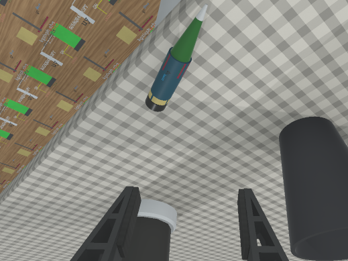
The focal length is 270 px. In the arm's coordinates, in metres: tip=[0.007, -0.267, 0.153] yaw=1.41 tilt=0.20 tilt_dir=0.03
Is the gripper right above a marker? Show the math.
Marker: at (174, 66)
Spot straight below the gripper: (193, 69)
Offset right in the image ≈ -0.010 m
Offset up in the image ≈ 0.015 m
Image right, in the arm's axes = (cos(yaw), sin(yaw)) = (cos(1.41), sin(1.41)) = (0.160, 0.987)
Image up, in the arm's axes = (-sin(yaw), cos(yaw)) = (-0.987, 0.160)
Move = offset right × image right + offset up × image up = -0.010 × (0.160, 0.987) + 0.015 × (-0.987, 0.160) = (-0.016, -0.007) m
Goal = tip + move = (0.007, -0.267) + (-0.016, -0.007) = (-0.009, -0.274) m
Length of the move = √((-0.016)² + (-0.007)²) = 0.017 m
Lined up (within 0.02 m)? 0.017 < 0.02, so yes
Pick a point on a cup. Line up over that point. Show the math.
Cup: at (330, 196)
Spot straight below the gripper: (193, 69)
Offset right in the image ≈ 0.091 m
Offset up in the image ≈ -0.047 m
Image right, in the arm's axes = (cos(yaw), sin(yaw)) = (cos(1.41), sin(1.41)) = (0.160, 0.987)
Image up, in the arm's axes = (-sin(yaw), cos(yaw)) = (-0.987, 0.160)
Move = offset right × image right + offset up × image up = 0.091 × (0.160, 0.987) + (-0.047) × (-0.987, 0.160) = (0.061, 0.082) m
Goal = tip + move = (0.007, -0.267) + (0.061, 0.082) = (0.068, -0.185) m
Length of the move = √(0.061² + 0.082²) = 0.102 m
Lined up before moving (within 0.02 m)? 0.102 ≥ 0.02, so no
